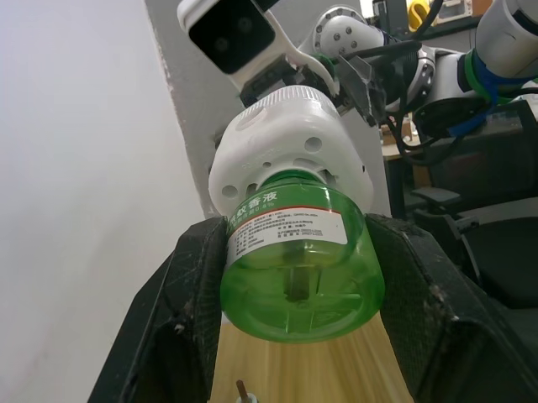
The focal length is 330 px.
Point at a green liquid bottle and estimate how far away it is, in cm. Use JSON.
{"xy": [279, 277], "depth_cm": 7.8}
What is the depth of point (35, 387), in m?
0.207
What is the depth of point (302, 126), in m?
0.104
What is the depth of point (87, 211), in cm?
30.2
